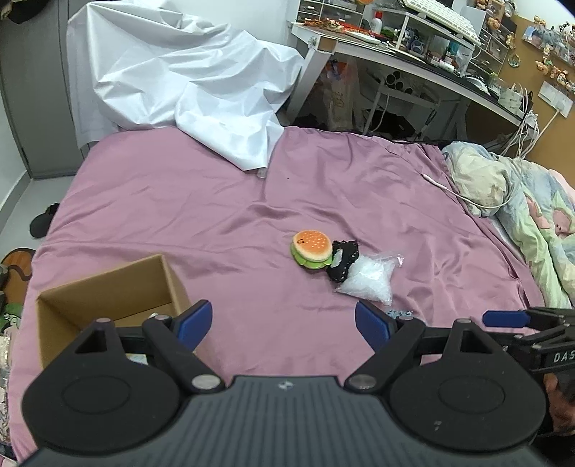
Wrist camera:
- Am I right that the surface at (271, 147) is closer to the camera than the surface at (304, 129), or not?
= yes
- Am I right that the surface at (166, 266) is closer to the camera than the surface at (214, 203), or not?
= yes
- Am I right that the surface at (460, 230) is closer to the camera than the surface at (389, 91), or not?
= yes
- Judging from the image, how far is the surface at (389, 91) from the surface at (214, 203) (inches)? Leave out the unit.
= 31.5
- Compute the depth of the surface at (218, 214) in camera coordinates. I need it in inches. Leave out the unit.
= 15.6
- If I drew a straight line from the surface at (460, 230) to the surface at (166, 266), how long would it be (inches)? Leave out the unit.
= 20.4
